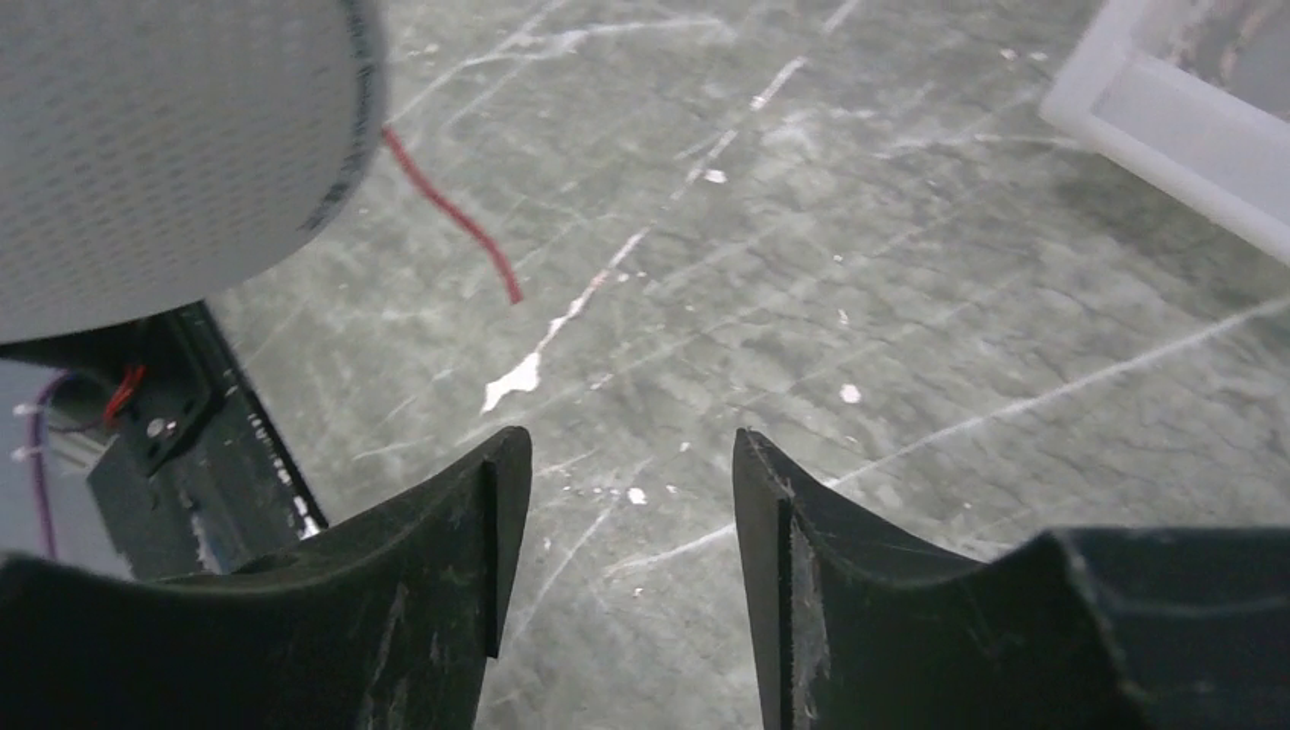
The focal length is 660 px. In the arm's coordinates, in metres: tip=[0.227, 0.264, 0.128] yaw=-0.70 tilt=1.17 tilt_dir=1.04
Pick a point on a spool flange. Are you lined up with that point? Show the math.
Spool flange: pixel (168, 137)
Where the gripper would land if lowered straight down: (759, 486)
Error right in the picture ≈ -0.056 m
Error up in the picture ≈ 0.048 m
Picture right, in the arm's axes = (cos(yaw), sin(yaw)) = (cos(-0.70), sin(-0.70)) = (0.765, -0.644)
Picture up, in the arm's axes = (-sin(yaw), cos(yaw)) = (0.644, 0.765)
Move = error right × picture right + error up × picture up = -0.056 × (0.765, -0.644) + 0.048 × (0.644, 0.765) = (-0.012, 0.073) m
Target = tip + move = (0.227, 0.264) + (-0.012, 0.073) = (0.215, 0.337) m
Length of the move = √((-0.012)² + 0.073²) = 0.074 m
Lined up (within 0.02 m)? 0.074 ≥ 0.02, so no
